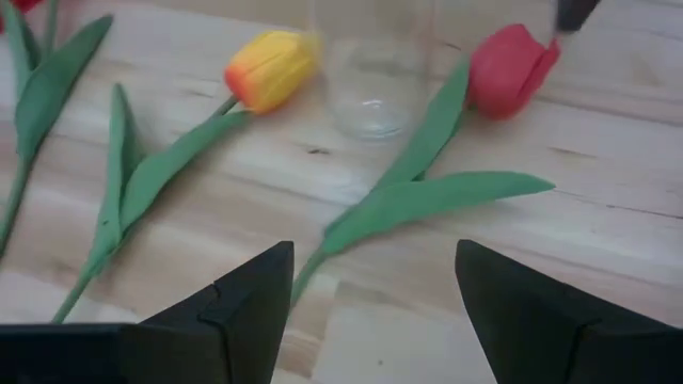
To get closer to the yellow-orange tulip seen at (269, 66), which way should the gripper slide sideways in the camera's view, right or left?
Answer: Left
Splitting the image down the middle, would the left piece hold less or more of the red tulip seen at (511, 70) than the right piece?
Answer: Less
